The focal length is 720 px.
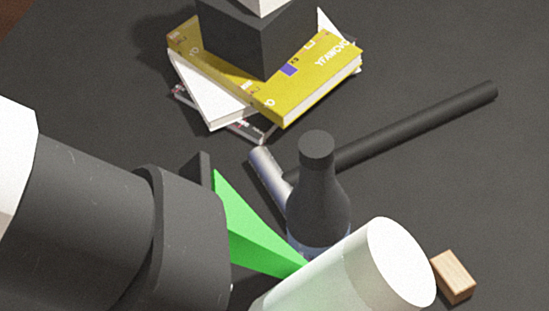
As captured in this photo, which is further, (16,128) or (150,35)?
(150,35)

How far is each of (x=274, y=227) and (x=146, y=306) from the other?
1.852 ft

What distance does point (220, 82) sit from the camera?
908 mm

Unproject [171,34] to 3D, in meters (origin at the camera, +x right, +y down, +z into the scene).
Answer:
(-0.134, -0.158, 0.940)

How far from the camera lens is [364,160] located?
866 mm

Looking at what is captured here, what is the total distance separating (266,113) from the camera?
0.87 m

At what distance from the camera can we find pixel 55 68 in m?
0.99

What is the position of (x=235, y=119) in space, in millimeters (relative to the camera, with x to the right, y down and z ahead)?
(-49, -45, 896)

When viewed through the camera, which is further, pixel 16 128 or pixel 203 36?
pixel 203 36

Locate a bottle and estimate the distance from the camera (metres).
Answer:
[317,199], 0.627 metres

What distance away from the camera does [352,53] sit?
2.948ft

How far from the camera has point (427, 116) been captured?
87.1 centimetres

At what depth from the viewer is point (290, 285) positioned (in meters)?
0.33

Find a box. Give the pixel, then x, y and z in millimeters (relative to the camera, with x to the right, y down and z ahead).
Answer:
(255, 33), at (-22, -139, 818)

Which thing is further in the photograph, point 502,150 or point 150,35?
point 150,35

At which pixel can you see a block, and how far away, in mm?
(452, 277), 738 mm

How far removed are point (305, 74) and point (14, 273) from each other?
2.191 feet

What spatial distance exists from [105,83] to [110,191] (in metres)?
0.74

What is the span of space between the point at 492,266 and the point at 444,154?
0.508 feet

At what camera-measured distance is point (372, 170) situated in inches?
33.76
